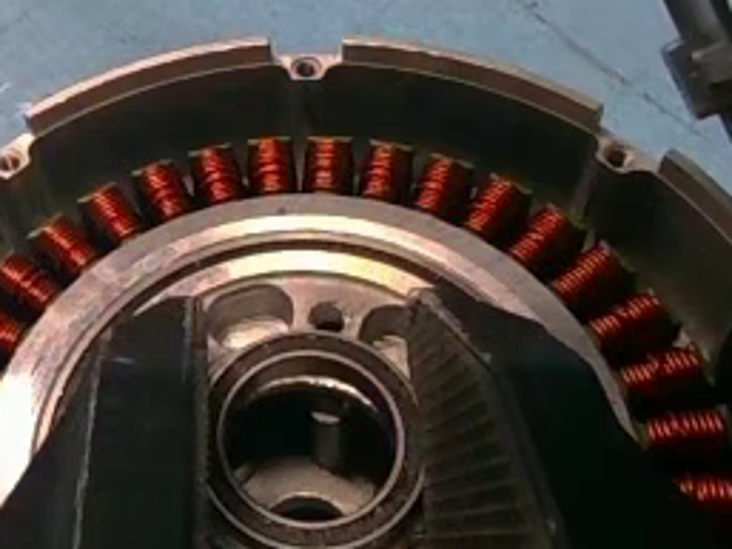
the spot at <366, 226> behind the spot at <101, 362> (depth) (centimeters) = 2.8
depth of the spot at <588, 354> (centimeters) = 10.5
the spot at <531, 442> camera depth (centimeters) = 7.6
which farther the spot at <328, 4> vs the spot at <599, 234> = spot at <328, 4>
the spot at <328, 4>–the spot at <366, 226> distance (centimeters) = 9.8
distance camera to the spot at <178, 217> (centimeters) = 11.0
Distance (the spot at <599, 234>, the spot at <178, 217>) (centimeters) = 4.1
